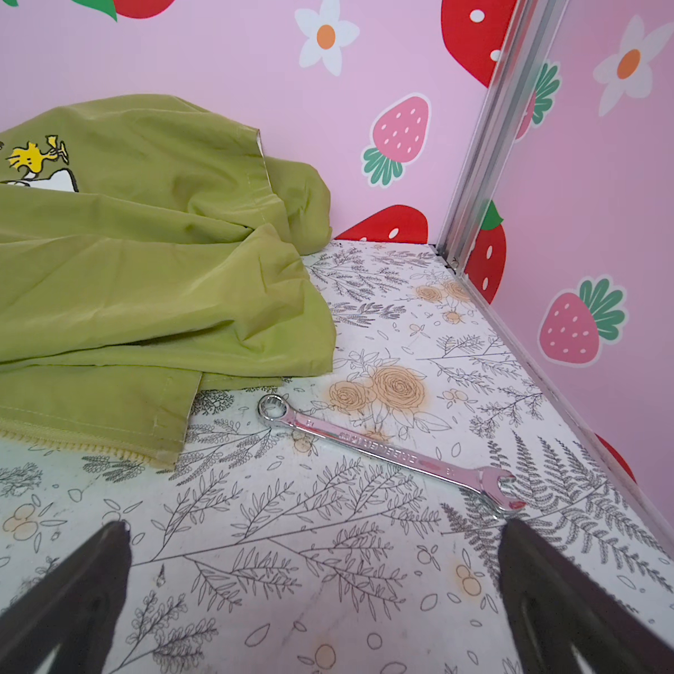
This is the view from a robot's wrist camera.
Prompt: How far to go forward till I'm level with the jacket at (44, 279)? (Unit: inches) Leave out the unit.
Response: 6.1

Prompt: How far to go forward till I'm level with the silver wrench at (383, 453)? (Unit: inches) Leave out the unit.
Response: 4.6

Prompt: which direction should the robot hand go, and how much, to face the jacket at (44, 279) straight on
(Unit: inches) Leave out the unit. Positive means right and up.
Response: [-6.3, +0.4]

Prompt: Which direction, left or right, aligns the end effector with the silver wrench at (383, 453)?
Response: right

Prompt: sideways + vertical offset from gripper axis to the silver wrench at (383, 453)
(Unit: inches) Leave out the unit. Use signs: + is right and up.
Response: [+1.8, -3.3]

